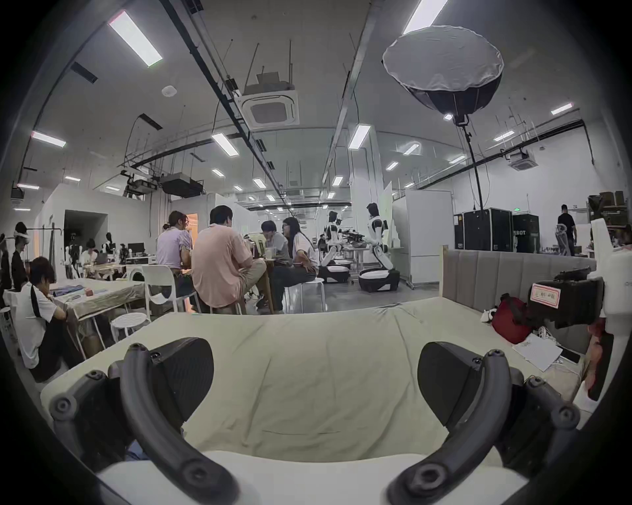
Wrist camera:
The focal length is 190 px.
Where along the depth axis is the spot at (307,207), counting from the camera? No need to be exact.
8.1m
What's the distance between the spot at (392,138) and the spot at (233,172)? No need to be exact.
6.5m
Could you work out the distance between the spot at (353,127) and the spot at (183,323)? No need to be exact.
6.8m
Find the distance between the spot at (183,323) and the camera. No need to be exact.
0.9m
